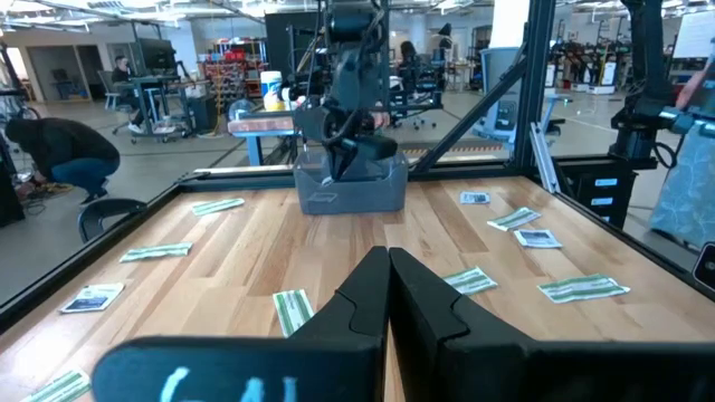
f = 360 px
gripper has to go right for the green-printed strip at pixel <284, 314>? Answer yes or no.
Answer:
no
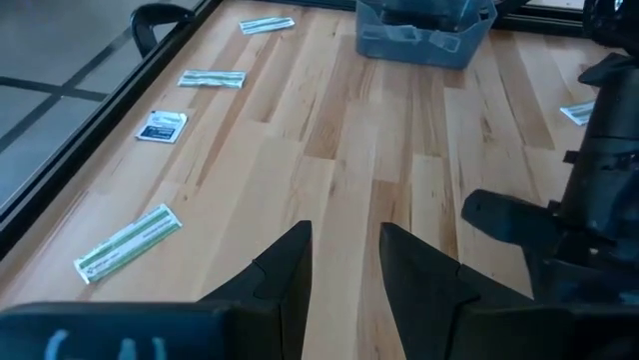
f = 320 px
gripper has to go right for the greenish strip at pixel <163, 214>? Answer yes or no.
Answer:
no
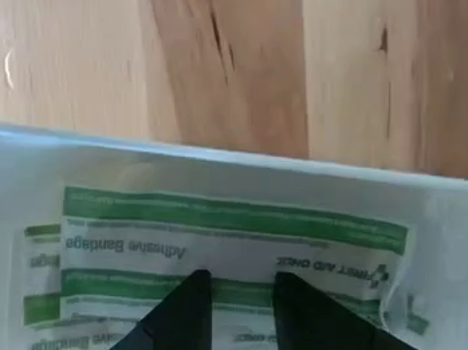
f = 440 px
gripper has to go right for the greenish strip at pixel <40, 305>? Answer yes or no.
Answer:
no
